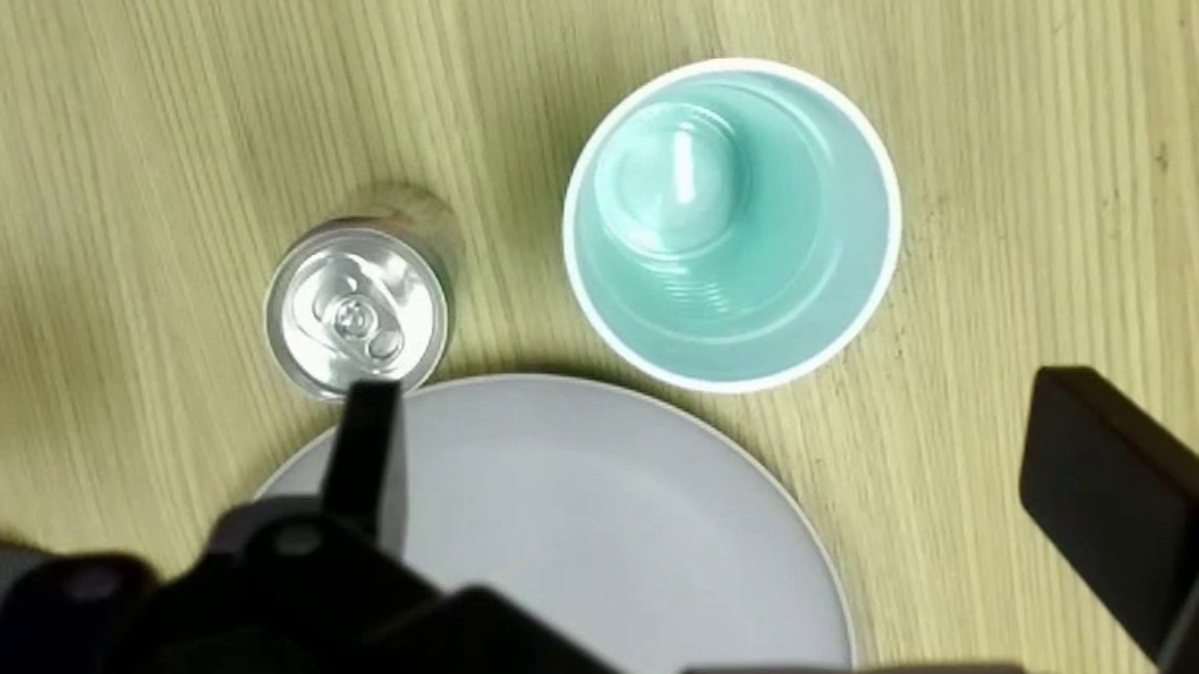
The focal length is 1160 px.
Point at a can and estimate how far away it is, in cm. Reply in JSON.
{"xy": [358, 304], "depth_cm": 33.4}
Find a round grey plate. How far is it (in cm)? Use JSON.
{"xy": [590, 505], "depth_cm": 45.7}
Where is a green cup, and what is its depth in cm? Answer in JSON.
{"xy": [731, 236], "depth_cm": 43.0}
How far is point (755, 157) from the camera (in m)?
0.421
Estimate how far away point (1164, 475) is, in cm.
12.9
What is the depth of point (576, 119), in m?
0.433
